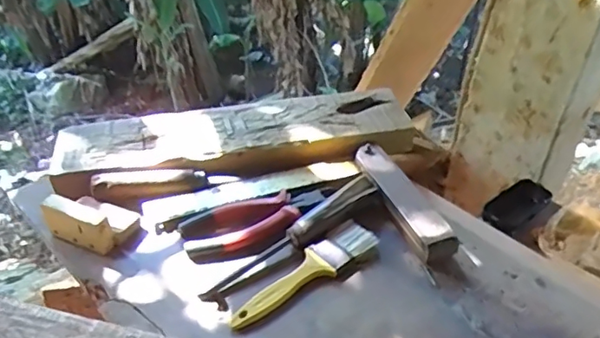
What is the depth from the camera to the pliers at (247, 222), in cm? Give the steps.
Edge pixels: (178, 229), (334, 191)
True size across the view ≈ 18.2 cm
Size in pixels = √((334 - 178)² + (229 - 191)²) = 161 px
Focal length ≈ 550 px
Distance from the camera = focal length · true size / size in pixels = 550 · 18.2 / 161 = 62.2 cm
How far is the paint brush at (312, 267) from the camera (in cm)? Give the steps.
Edge pixels: (229, 321), (378, 239)
True size across the view ≈ 17.5 cm
Size in pixels = √((378 - 229)² + (321 - 239)²) = 170 px
Distance from the camera = focal length · true size / size in pixels = 550 · 17.5 / 170 = 56.6 cm
